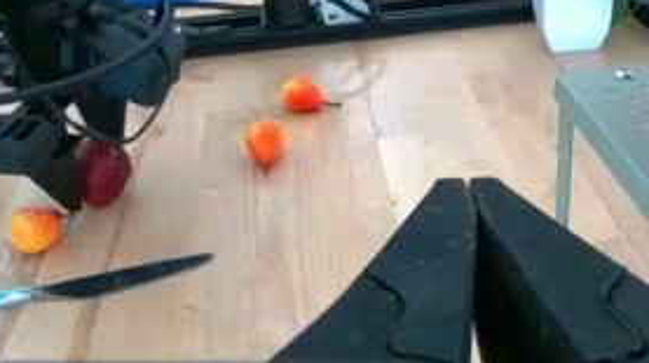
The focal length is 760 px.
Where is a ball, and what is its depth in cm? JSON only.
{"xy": [106, 174], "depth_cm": 54.4}
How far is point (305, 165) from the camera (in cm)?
59.5
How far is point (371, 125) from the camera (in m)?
0.647
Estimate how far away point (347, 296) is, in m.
0.070
